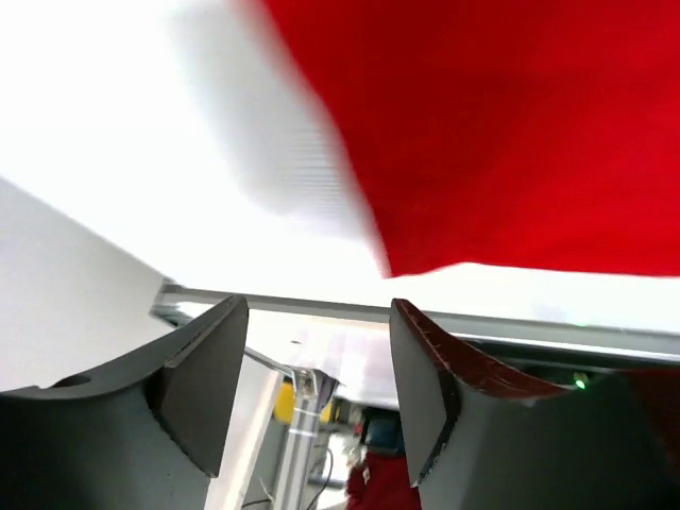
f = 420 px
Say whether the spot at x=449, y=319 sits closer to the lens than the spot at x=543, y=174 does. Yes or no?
no

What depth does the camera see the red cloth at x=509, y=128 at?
104 millimetres

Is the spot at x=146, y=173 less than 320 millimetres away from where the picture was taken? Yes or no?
yes

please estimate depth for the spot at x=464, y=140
112 millimetres

